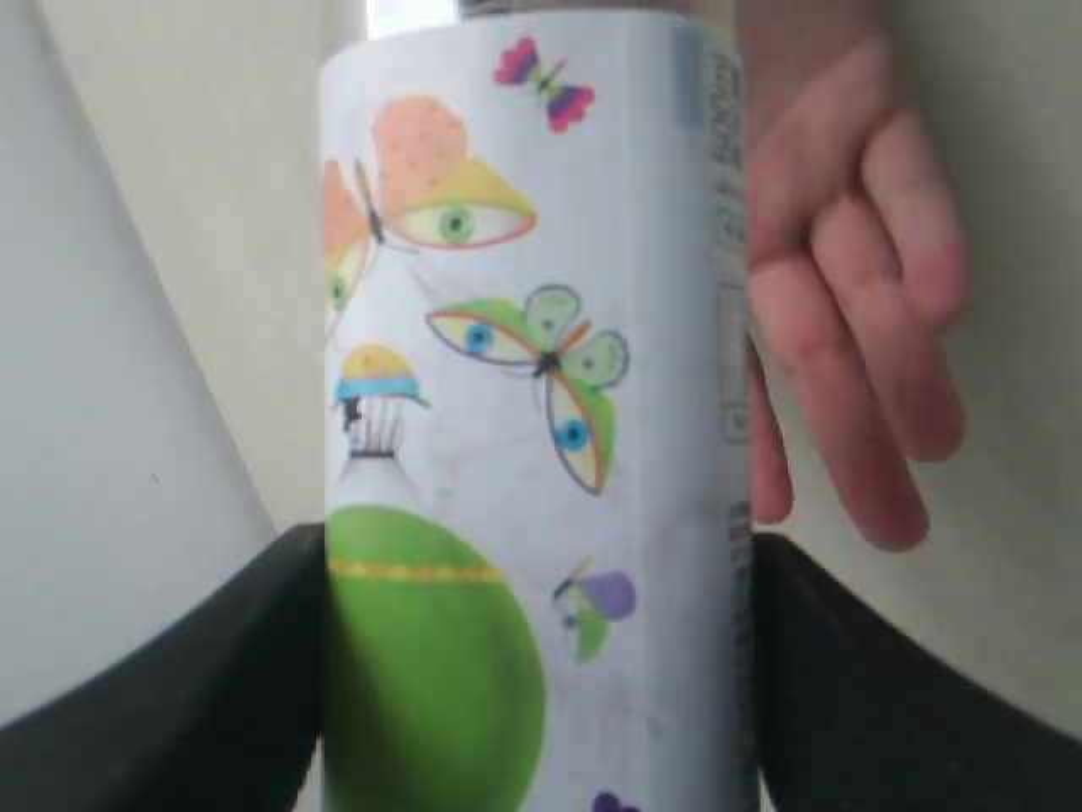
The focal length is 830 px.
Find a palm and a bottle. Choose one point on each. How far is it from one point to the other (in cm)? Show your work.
Palm: pixel (857, 254), depth ≈ 19.9 cm
Bottle: pixel (531, 161), depth ≈ 9.8 cm
Offset across the image ≈ 7.7 cm
Depth offset = 19.9 - 9.8 = 10.1 cm
Total distance = √(offset across the image² + depth offset²) = √(7.7² + 10.1²) = 12.7 cm
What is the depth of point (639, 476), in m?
0.10
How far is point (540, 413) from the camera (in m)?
0.10
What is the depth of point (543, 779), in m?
0.09
